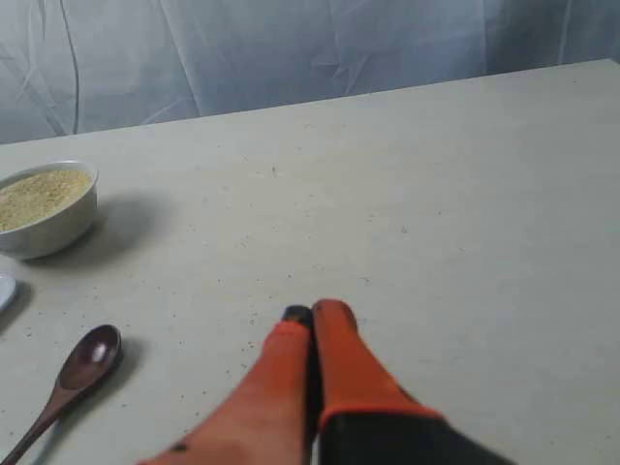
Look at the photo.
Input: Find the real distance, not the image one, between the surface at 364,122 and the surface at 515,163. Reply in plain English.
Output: The estimated distance from the surface at 515,163 to the surface at 364,122 is 0.193 m.
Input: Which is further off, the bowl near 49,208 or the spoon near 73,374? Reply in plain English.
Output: As for the bowl near 49,208 and the spoon near 73,374, the farther away is the bowl.
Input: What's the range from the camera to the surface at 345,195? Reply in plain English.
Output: In camera coordinates, the surface at 345,195 has a depth of 0.470 m.
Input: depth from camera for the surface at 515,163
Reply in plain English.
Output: The depth of the surface at 515,163 is 0.469 m.
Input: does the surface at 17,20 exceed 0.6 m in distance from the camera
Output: yes
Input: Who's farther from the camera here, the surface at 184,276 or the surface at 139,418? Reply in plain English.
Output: In terms of distance to the camera, between the surface at 184,276 and the surface at 139,418 the larger belongs to the surface at 184,276.
